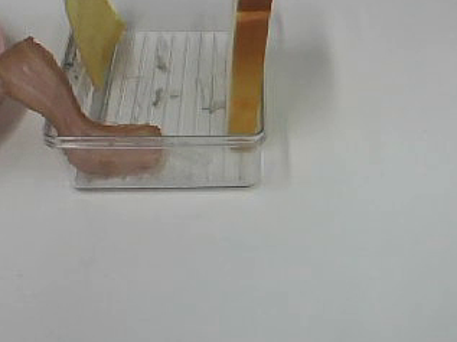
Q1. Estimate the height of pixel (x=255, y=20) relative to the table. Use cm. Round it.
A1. roughly 10cm

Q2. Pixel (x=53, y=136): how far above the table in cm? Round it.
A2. roughly 5cm

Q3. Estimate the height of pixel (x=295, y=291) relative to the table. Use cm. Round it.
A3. roughly 0cm

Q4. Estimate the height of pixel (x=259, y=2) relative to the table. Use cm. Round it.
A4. roughly 11cm

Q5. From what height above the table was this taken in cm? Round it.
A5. roughly 34cm

